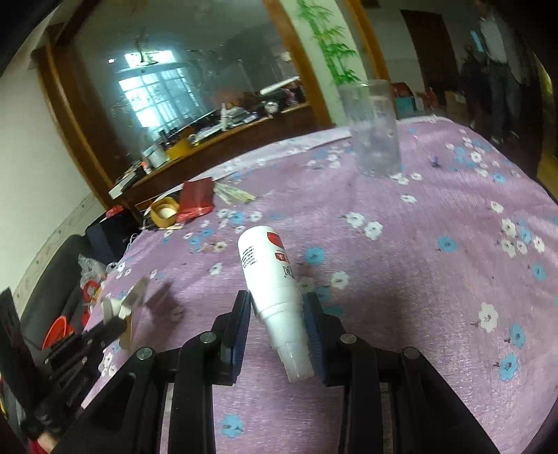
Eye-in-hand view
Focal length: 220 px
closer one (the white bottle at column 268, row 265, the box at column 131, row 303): The white bottle
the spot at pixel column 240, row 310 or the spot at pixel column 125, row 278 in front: The spot at pixel column 240, row 310
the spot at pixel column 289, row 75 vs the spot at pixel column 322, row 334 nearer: The spot at pixel column 322, row 334
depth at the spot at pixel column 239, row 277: 10.1 inches
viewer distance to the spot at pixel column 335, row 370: 2.6 inches
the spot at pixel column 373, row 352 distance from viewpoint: 2.6 inches
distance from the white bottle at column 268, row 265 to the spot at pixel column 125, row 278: 16.1 inches
